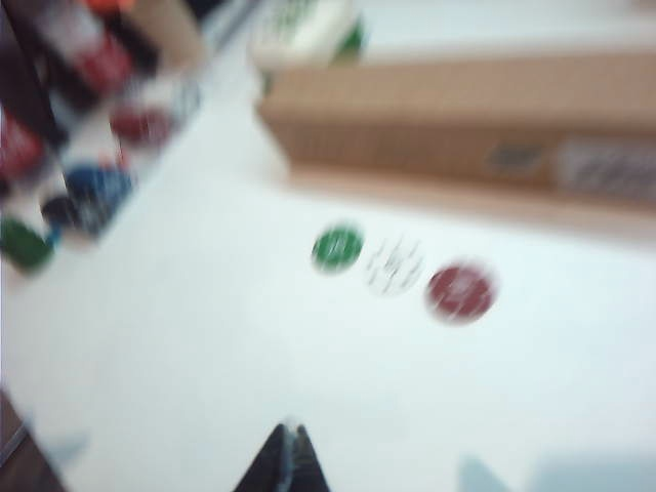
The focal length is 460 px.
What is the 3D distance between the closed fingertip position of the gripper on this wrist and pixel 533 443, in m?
0.17

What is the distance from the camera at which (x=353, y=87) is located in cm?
34.0

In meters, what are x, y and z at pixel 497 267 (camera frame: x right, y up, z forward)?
(0.098, -0.014, 0.281)

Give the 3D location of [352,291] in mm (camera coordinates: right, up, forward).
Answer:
(12, -32, 313)

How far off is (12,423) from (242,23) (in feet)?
1.82

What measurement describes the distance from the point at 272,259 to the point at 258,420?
0.403 feet

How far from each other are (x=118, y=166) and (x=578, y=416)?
48.5 cm

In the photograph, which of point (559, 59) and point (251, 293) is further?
point (251, 293)

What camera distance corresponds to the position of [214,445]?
0.29m

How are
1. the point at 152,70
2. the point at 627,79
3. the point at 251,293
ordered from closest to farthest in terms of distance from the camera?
the point at 627,79
the point at 251,293
the point at 152,70

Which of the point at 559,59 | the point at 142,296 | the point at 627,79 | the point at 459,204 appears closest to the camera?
the point at 627,79

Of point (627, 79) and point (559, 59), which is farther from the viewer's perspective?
point (559, 59)

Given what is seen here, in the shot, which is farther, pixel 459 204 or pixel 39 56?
pixel 39 56

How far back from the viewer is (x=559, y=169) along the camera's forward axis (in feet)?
0.87

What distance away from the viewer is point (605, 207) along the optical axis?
0.894ft

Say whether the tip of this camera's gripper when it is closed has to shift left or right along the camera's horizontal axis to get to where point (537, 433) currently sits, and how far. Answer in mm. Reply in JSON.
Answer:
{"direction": "right", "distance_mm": 105}

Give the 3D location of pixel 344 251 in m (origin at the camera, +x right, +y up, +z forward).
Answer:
(0.008, -0.005, 0.335)

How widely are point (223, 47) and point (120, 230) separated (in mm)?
309

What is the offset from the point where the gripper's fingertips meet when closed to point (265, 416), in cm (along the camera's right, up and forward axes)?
(-3.3, -6.8, 18.9)

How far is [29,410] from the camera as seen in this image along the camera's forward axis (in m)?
0.38

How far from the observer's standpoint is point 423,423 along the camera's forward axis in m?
0.24

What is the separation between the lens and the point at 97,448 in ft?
1.06

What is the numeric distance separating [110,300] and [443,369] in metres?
0.30

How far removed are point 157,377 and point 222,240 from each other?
12.2 cm

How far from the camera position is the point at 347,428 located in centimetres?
26.0

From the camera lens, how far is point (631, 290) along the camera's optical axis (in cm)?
24.2

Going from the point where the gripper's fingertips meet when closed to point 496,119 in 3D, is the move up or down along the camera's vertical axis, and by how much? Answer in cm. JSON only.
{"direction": "up", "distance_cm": 10.7}
